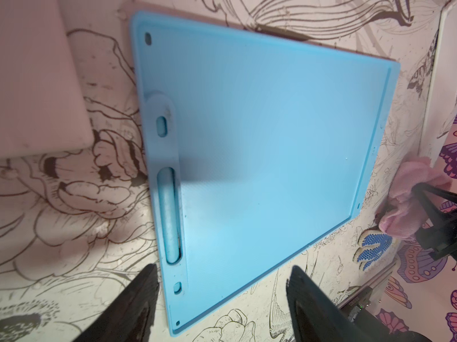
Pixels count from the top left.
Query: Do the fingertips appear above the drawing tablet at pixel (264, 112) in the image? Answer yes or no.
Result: No.
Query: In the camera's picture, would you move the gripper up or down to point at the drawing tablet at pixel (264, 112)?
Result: Up.
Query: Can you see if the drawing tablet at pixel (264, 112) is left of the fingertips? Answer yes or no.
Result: No.
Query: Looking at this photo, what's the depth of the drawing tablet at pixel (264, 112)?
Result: 131 mm.
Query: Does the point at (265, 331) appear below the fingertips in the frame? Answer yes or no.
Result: Yes.
